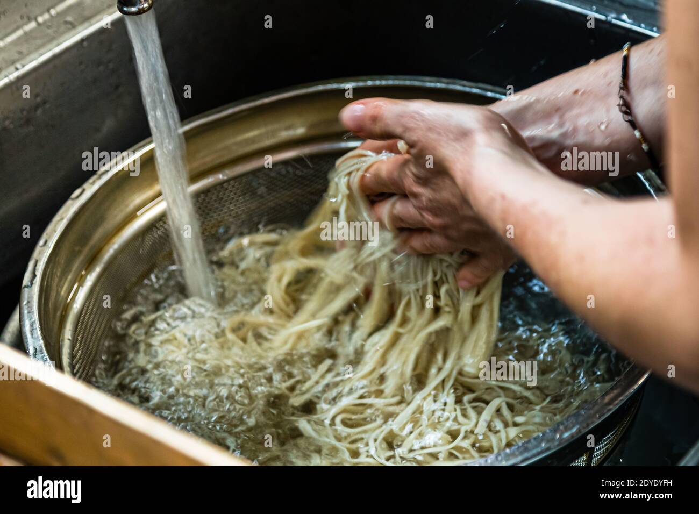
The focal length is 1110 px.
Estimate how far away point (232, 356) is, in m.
0.63
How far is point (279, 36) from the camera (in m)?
0.76
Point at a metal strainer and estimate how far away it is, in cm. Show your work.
Position in the image: (226, 209)
Opposite edges: (69, 204), (642, 371)
Size in the image = sqrt((642 - 69)^2 + (371 - 204)^2) = 597 px
True size: about 35.5 cm
Depth = focal length * true size / size in the image = 1110 * 35.5 / 597 = 66.0 cm
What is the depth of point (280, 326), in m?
0.65
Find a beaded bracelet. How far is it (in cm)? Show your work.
Position in the image: (628, 108)
Opposite edges: (623, 45), (653, 170)
Size in the image = sqrt((653 - 623)^2 + (170 - 45)^2) = 129 px
True size: about 6.6 cm
Depth = focal length * true size / size in the image = 1110 * 6.6 / 129 = 56.8 cm
